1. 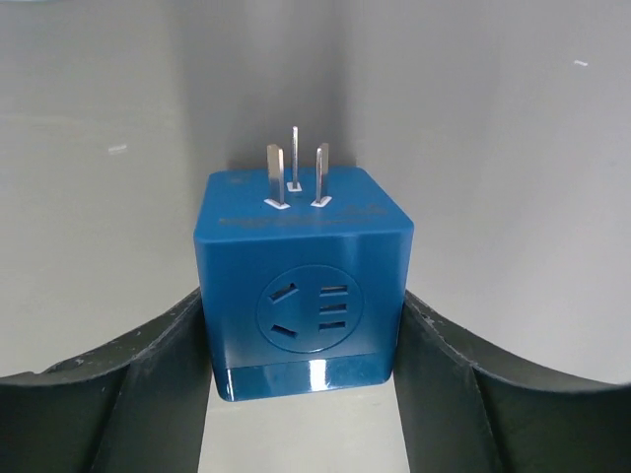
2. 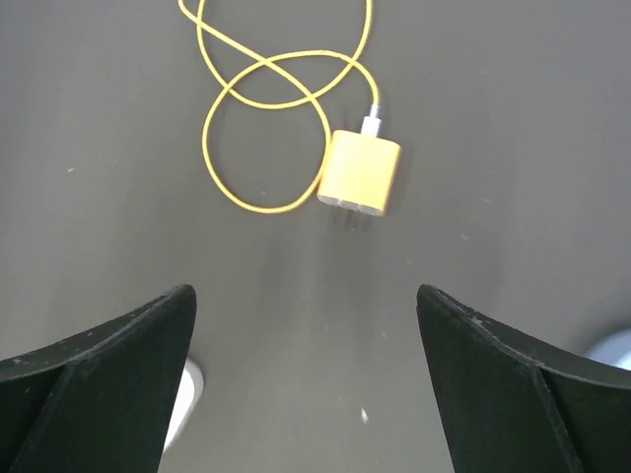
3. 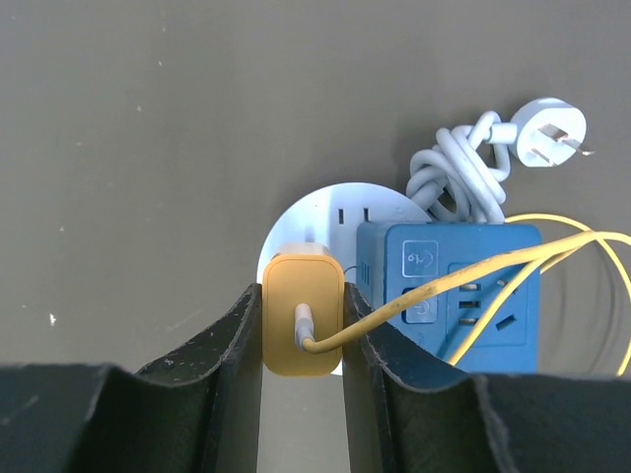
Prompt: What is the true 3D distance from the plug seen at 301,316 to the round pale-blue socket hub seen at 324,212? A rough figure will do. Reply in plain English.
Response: The distance separating the plug seen at 301,316 and the round pale-blue socket hub seen at 324,212 is roughly 8 cm.

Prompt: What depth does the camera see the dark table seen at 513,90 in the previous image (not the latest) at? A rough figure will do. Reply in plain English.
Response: The camera sees the dark table seen at 513,90 in the previous image (not the latest) at a depth of 25 cm.

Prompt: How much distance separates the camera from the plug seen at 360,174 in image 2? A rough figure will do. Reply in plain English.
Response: The distance from the camera to the plug seen at 360,174 in image 2 is 23 cm.

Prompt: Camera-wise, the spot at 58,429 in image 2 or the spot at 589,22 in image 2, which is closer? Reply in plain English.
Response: Comparing the spot at 58,429 in image 2 and the spot at 589,22 in image 2, the smaller distance from the camera belongs to the spot at 58,429 in image 2.

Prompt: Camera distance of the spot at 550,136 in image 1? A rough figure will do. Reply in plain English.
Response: The spot at 550,136 in image 1 has a depth from the camera of 16 cm.

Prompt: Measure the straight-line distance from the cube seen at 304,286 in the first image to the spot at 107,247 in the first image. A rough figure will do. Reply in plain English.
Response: The 3D distance between the cube seen at 304,286 in the first image and the spot at 107,247 in the first image comes to 10 cm.

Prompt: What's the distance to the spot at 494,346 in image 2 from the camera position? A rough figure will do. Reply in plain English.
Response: From where the picture was taken, the spot at 494,346 in image 2 is about 9 cm away.

